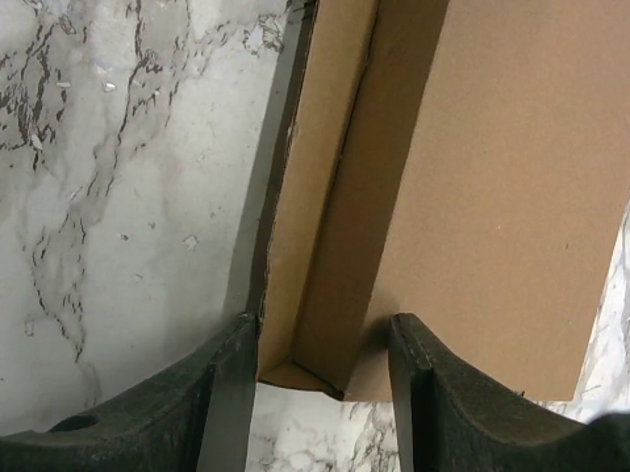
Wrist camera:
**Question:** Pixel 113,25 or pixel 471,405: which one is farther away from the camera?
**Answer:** Of pixel 113,25 and pixel 471,405, the one with the larger depth is pixel 113,25.

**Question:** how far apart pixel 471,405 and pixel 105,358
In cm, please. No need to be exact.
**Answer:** distance from pixel 471,405 to pixel 105,358 is roughly 10 centimetres

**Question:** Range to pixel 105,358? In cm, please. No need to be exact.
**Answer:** The range from the camera to pixel 105,358 is 14 centimetres.

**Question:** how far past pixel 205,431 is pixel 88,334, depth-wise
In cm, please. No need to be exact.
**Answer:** Compared with pixel 205,431, pixel 88,334 is farther from the lens by 5 centimetres.

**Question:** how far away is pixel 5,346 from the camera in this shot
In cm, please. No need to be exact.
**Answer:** From where the picture was taken, pixel 5,346 is about 12 centimetres away.

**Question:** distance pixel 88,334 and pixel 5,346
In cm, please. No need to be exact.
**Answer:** Taking depth into account, pixel 88,334 and pixel 5,346 are 2 centimetres apart.

